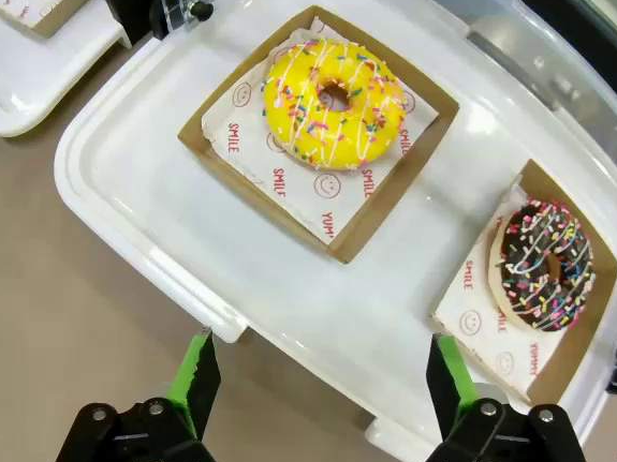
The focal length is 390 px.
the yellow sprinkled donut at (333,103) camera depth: 25.4 centimeters
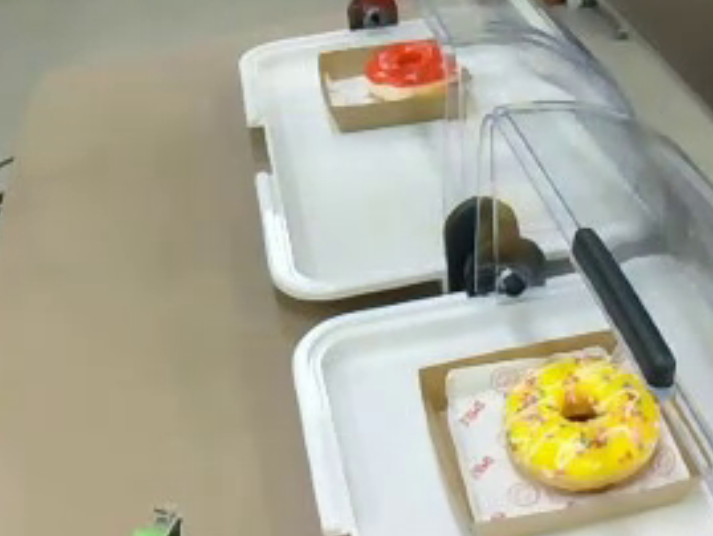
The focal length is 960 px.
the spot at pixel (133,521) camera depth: 56.4 centimeters
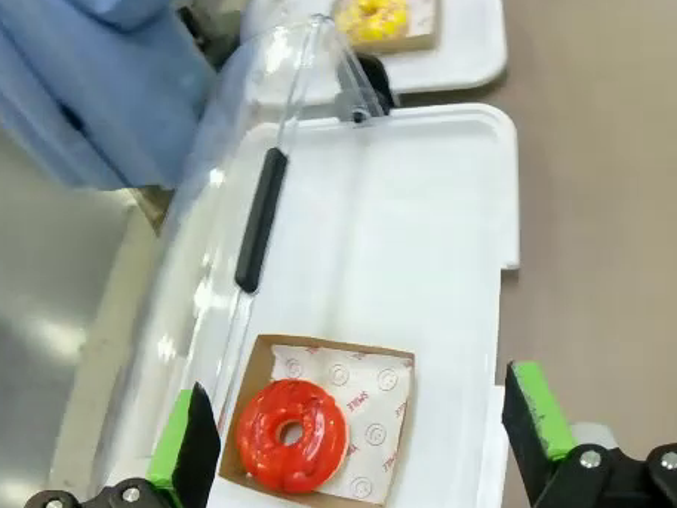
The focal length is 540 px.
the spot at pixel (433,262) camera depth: 47.8 centimeters
